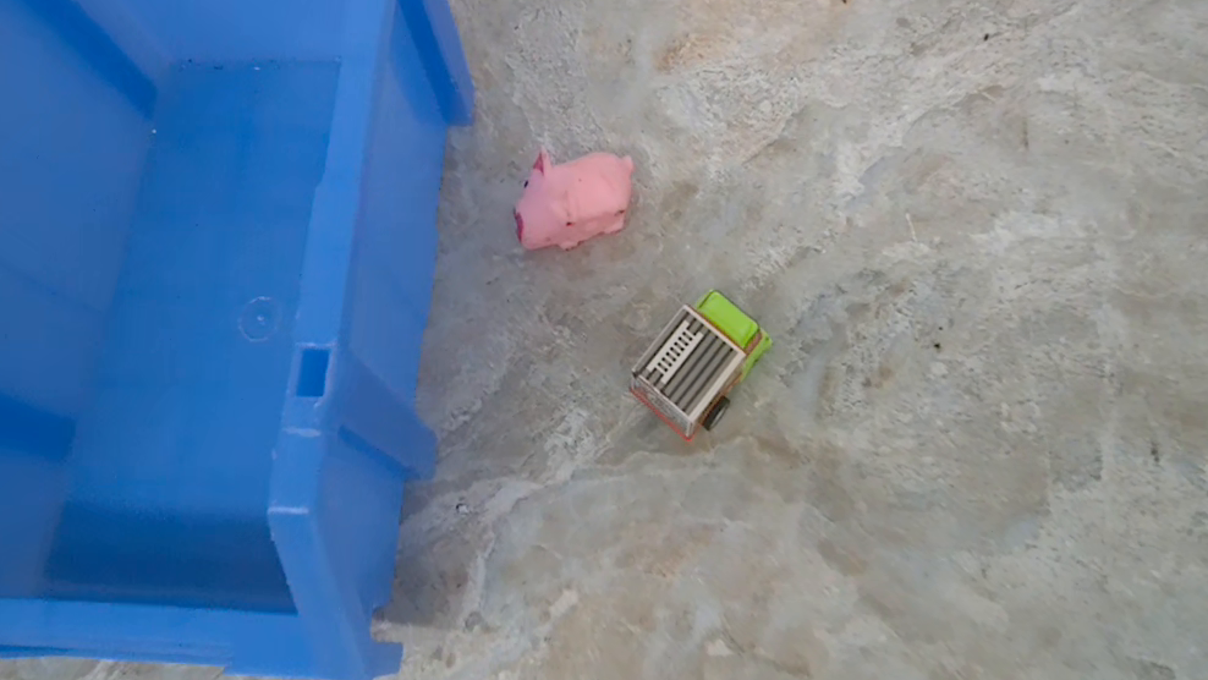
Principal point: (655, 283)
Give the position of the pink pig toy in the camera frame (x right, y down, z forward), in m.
[-0.010, -0.034, 0.299]
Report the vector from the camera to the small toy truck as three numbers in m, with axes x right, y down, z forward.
[0.033, 0.016, 0.269]
